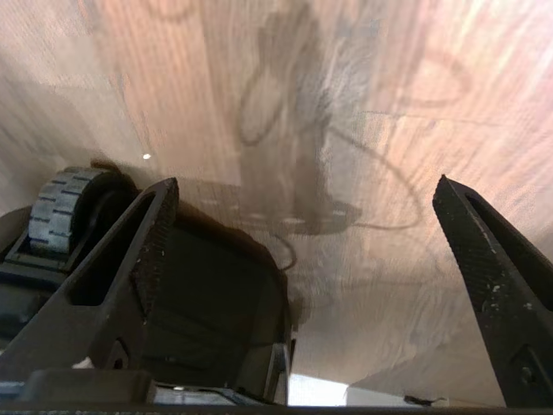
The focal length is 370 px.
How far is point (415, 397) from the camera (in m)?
1.052
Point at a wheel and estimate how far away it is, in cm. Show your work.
Location: (71, 193)
Endpoints: (30, 247), (103, 169)
Span in pixels = sqrt((103 - 30)^2 + (247 - 169)^2) = 107 px
Physical span ≈ 11.7 cm
Depth = focal length * physical span / span in pixels = 370 * 11.7 / 107 = 40.5 cm
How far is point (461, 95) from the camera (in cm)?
30.6
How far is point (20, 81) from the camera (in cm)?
39.7
